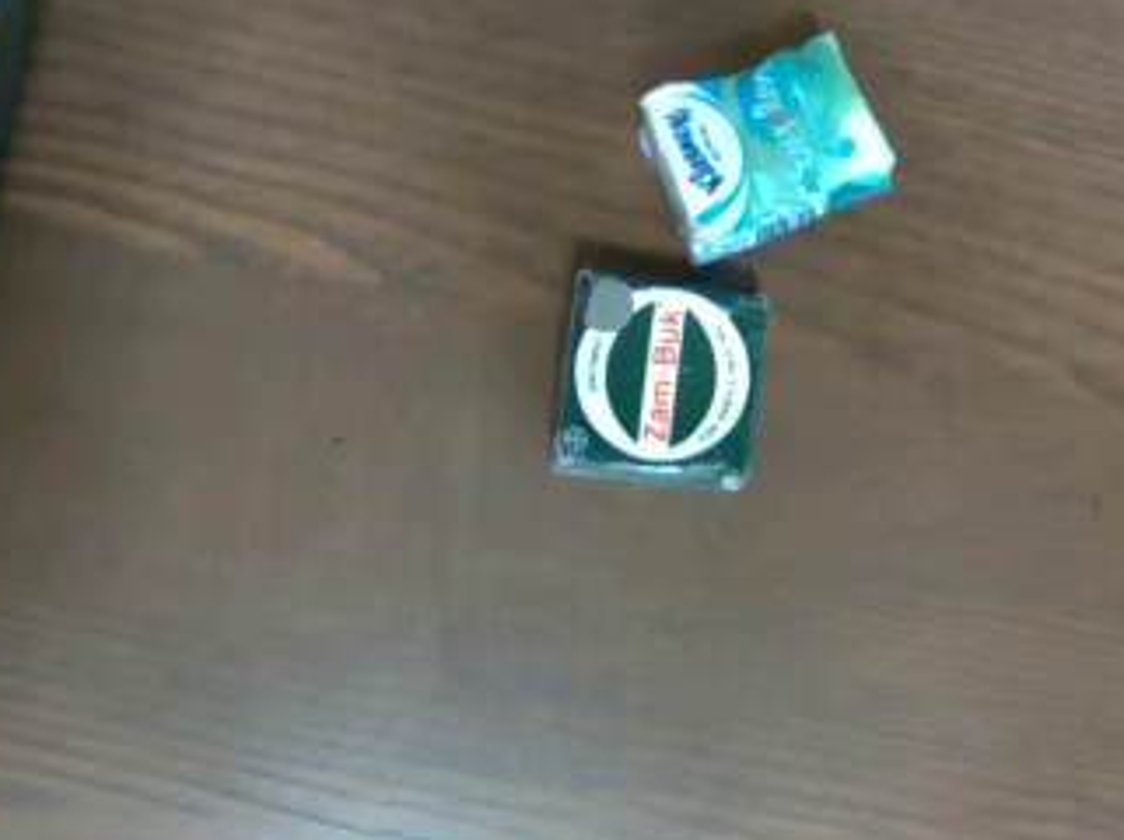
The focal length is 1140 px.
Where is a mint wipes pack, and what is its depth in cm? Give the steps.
Location: (761, 141)
Edge pixels: (666, 184), (863, 102)
Size in the image = √((863 − 666)² + (184 − 102)²) = 213 px
Actual size ≈ 6.9 cm
Depth = focal length × actual size / size in the image = 1140 × 6.9 / 213 = 36.9 cm
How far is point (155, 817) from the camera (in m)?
0.361
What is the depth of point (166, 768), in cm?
36.2
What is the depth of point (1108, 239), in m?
0.403
